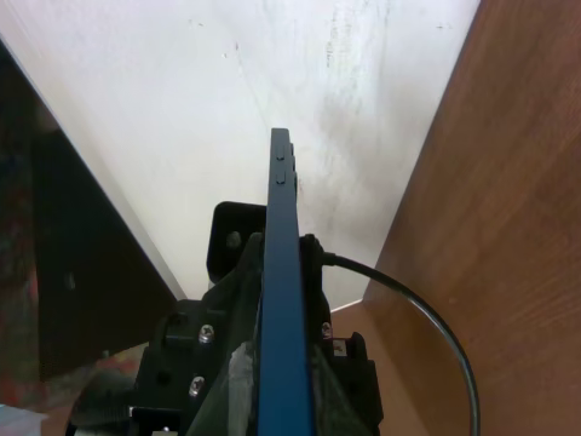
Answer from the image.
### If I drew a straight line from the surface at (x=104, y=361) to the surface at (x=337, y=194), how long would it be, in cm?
Roughly 72.0 centimetres in a straight line.

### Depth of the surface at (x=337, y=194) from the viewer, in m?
The camera is 0.533 metres from the surface at (x=337, y=194).

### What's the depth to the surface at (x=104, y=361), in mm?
908 millimetres, roughly.

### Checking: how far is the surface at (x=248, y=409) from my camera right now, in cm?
The camera is 6.6 centimetres from the surface at (x=248, y=409).

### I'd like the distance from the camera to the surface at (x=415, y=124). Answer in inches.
Approximately 18.4 inches.

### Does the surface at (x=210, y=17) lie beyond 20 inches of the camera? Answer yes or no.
no

